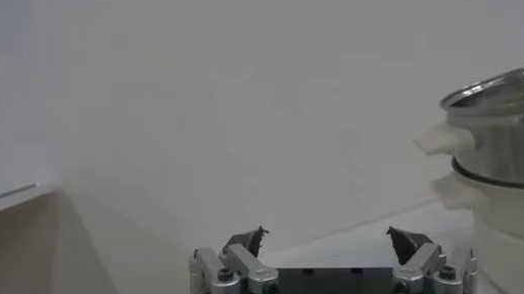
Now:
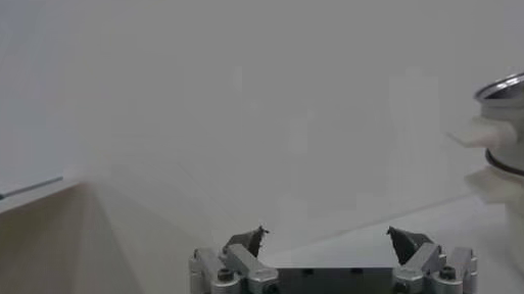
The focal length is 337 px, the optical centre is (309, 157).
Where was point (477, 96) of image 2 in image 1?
[442, 103]
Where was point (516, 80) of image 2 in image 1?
[480, 87]
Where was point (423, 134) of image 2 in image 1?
[399, 138]
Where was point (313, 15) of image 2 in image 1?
[288, 22]
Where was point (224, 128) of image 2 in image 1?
[201, 133]
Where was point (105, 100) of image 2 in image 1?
[80, 106]
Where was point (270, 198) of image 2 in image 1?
[248, 203]
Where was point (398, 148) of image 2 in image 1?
[375, 153]
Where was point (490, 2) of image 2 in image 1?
[462, 10]
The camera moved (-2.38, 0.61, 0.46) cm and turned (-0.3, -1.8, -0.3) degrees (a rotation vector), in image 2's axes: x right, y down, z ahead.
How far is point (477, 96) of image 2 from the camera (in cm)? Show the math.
Same point in image 1: (442, 103)
Lens distortion: small
Without the rotation = (442, 103) rotated by (0.3, 1.8, 0.3) degrees = (455, 101)
Disparity in x = 455 - 477 = -22 px
Pixels from centre = 455 - 309 = 146 px
Depth = (focal length · move right - pixels from centre · move ahead) / disparity = (337 · (-2.38) - 146 · 0.46) / (-22) = (-802.06 - 67.16) / (-22) = -869.22 / (-22) = 39.5 cm
